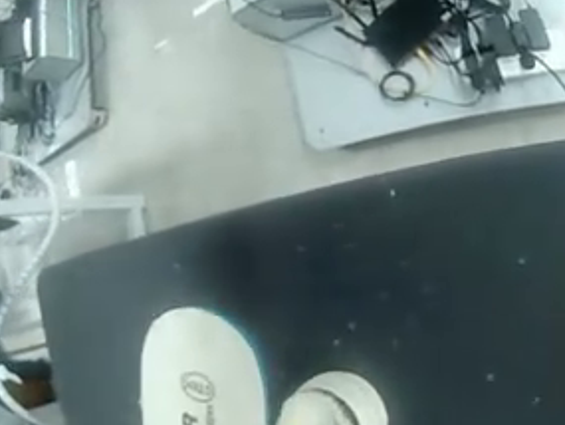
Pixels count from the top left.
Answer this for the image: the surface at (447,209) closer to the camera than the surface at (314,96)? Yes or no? yes
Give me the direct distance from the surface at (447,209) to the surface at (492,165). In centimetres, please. My estimate is 4.3 centimeters.
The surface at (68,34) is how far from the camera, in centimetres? Estimated at 159.2 centimeters.
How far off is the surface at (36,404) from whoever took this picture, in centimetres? Approximately 110.9 centimeters.
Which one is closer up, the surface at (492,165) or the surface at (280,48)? The surface at (492,165), I think.
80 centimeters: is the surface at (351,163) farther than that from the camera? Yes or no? yes
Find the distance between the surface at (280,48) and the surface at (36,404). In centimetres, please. Estimated: 138.6 centimeters.
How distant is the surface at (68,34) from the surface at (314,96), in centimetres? I'd say 124.5 centimeters.
